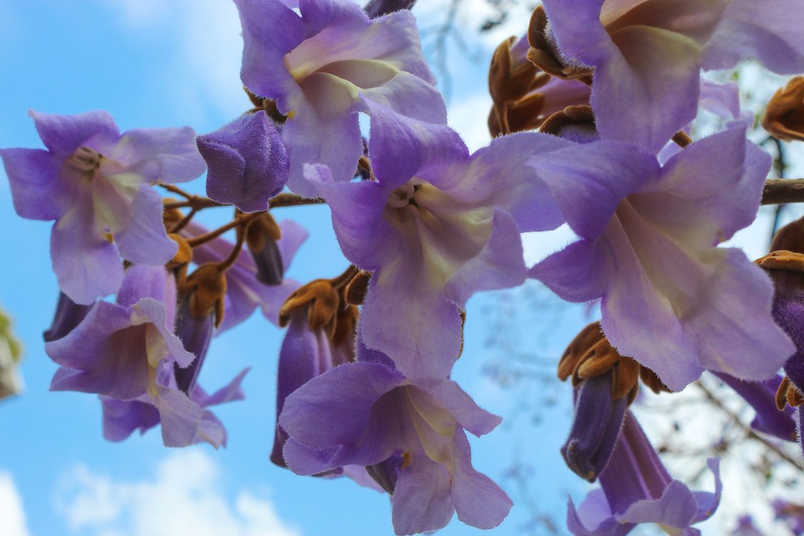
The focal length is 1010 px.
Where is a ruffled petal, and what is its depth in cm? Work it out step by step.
Location: (476, 491)
Edge pixels: (455, 432), (492, 528)
Apparent span = √((492 − 455)² + (528 − 432)²) = 103 px
True span ≈ 1.9 cm
Distance from the camera = focal length × true span ÷ apparent span = 1010 × 1.9 ÷ 103 = 18.6 cm
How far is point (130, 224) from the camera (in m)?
0.219
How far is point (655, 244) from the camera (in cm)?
17.0
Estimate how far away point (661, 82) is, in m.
0.163
